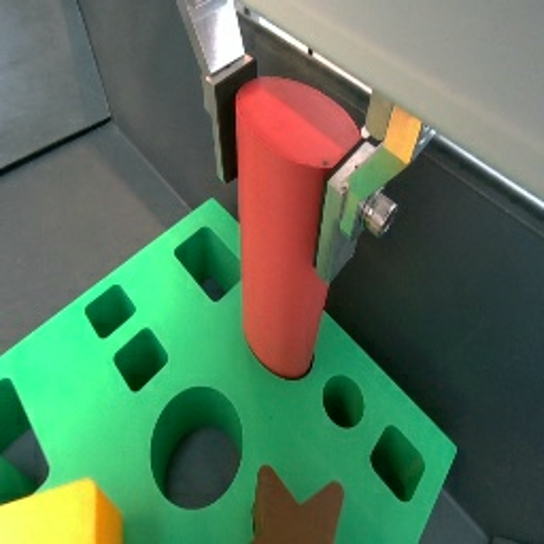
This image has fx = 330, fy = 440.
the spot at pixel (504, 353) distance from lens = 19.0 cm.
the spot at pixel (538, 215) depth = 16.5 cm.
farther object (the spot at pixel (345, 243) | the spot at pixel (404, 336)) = The spot at pixel (404, 336).
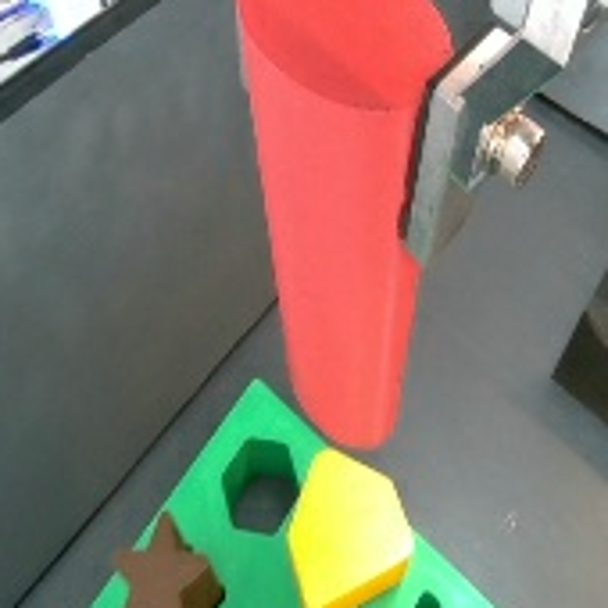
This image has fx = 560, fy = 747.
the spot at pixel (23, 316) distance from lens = 38.9 cm.
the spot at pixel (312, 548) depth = 31.3 cm.
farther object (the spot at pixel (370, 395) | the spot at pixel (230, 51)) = The spot at pixel (230, 51).
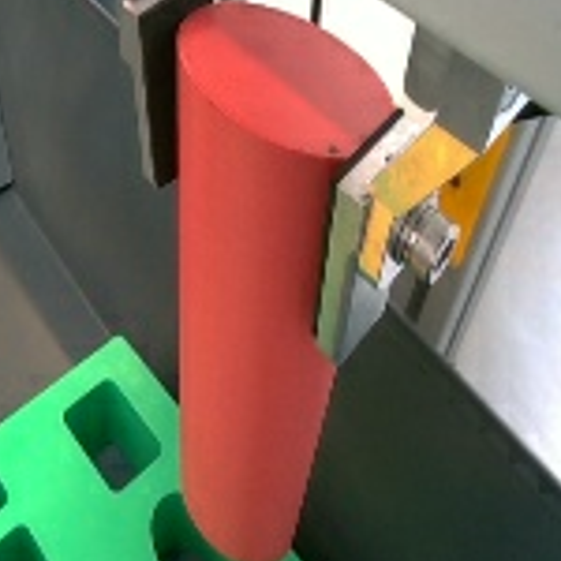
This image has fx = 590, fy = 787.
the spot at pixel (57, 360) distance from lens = 39.9 cm.
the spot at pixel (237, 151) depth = 12.9 cm.
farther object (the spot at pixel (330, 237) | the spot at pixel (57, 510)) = The spot at pixel (57, 510).
